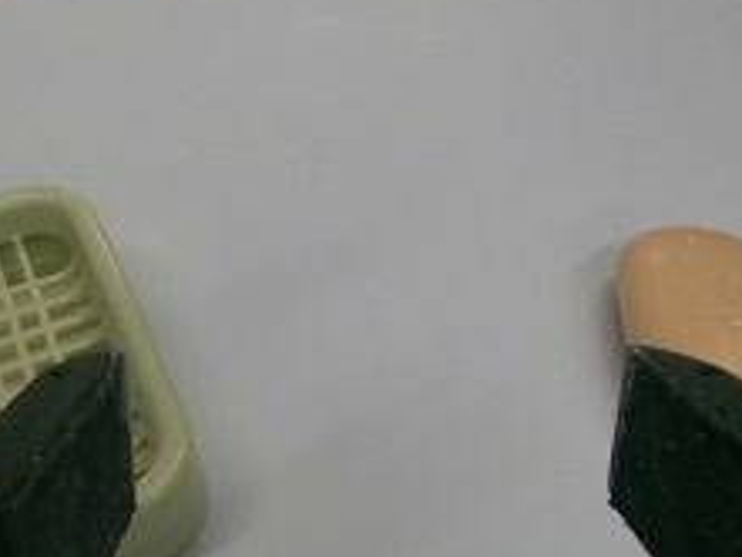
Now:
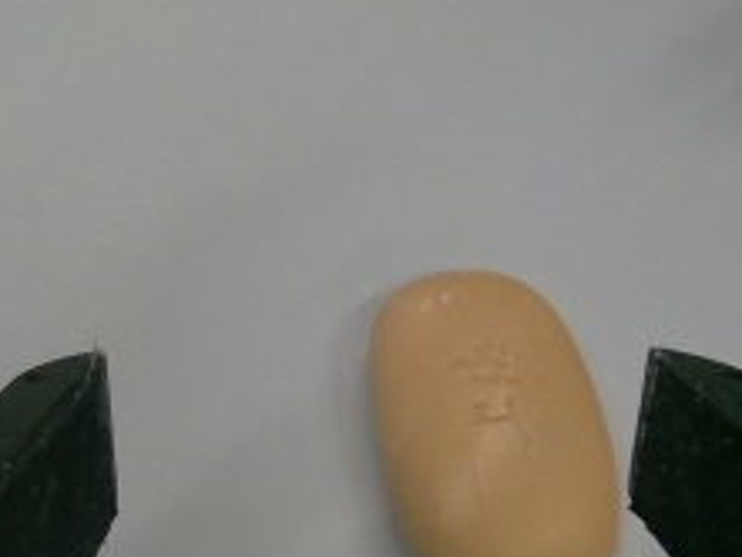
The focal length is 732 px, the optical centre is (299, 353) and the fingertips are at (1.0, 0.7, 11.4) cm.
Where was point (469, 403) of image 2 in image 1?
[715, 314]
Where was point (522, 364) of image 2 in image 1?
out of view
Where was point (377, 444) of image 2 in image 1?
[623, 347]
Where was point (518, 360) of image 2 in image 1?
out of view
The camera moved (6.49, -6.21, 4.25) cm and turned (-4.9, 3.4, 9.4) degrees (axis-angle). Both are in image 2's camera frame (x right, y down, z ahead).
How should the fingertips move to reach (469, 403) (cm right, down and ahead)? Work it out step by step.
Match in image 1: (715, 314)
Lens distortion: small
With the camera's turn undone = (715, 314) rotated by (4.9, -3.4, -9.4) degrees = (647, 190)
Parallax in y = 190 - 403 = -213 px
Pixels from centre = 190 - 353 = -163 px
Depth = (focal length · move down - pixels from centre · move ahead) / parallax = (732 · (-6.21) - (-163) · 4.25) / (-213) = (-4545.72 - (-692.75)) / (-213) = -3852.97 / (-213) = 18.1 cm
Right of the camera = (x - centre x) · depth / focal length = (469 - 299) · 18.1 / 732 = 4.2 cm
Down from the camera = (y - centre y) · depth / focal length = (403 - 353) · 18.1 / 732 = 1.2 cm
From the fingertips = (right, down, depth) - fingertips = (4.2, 1.2, 18.1) - (1.0, 0.7, 11.4) = (3.2, 0.5, 6.7) cm
Is that point where the fingertips would close? no
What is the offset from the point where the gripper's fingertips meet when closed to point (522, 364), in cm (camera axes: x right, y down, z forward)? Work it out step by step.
Match in image 1: out of view, so can't triangulate
Depth by eye ≈ 18.6 cm
Right of the camera = (x - centre x) · depth / focal length = (522 - 299) · 18.6 / 732 = 5.7 cm
Down from the camera = (y - centre y) · depth / focal length = (364 - 353) · 18.6 / 732 = 0.3 cm
From the fingertips = (right, down, depth) - fingertips = (5.7, 0.3, 18.6) - (1.0, 0.7, 11.4) = (4.7, -0.4, 7.2) cm
Is that point where the fingertips would close? no
